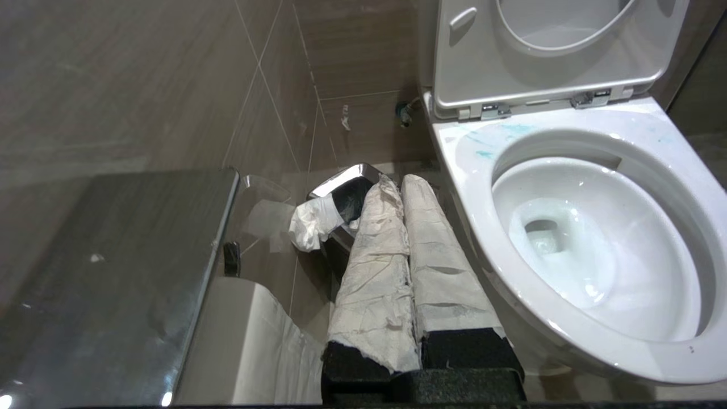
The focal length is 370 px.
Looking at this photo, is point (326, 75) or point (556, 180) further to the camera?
point (326, 75)

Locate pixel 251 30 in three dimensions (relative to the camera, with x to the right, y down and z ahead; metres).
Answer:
(-0.182, -0.289, 0.589)

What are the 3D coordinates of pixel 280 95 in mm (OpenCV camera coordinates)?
(-167, -226, 722)

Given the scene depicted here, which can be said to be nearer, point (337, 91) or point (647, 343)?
point (647, 343)

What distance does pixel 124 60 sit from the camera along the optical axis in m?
0.29

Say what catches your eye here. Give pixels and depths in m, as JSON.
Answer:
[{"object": "waste bin", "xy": [347, 190], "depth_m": 0.862}]

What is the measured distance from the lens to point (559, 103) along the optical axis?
0.67 metres

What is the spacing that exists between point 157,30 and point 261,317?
280mm

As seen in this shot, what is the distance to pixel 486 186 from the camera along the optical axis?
0.59 meters

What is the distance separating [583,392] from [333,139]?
957mm

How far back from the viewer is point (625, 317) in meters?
0.55

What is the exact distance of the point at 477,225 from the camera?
548 mm

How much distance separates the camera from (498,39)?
57.6 centimetres

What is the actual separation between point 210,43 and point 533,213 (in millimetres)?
640

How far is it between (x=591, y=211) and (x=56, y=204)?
30.46 inches

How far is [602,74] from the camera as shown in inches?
24.49

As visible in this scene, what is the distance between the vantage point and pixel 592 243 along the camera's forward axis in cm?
67.7

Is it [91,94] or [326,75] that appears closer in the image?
[91,94]
